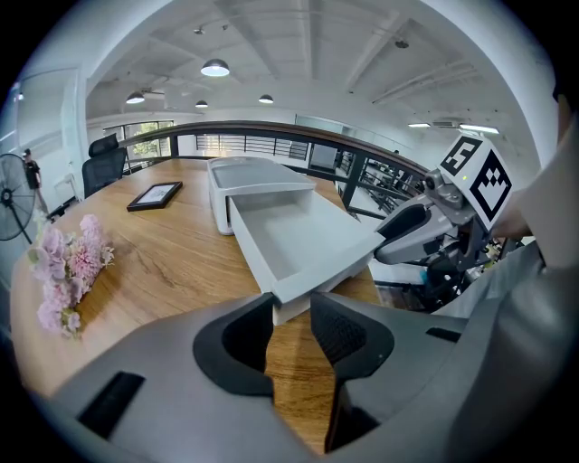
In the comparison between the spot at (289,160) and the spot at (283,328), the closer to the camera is the spot at (283,328).
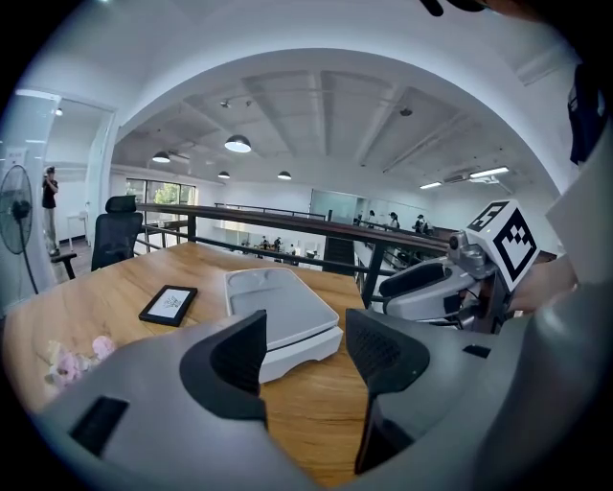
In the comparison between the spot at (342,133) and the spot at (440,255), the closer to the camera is the spot at (440,255).
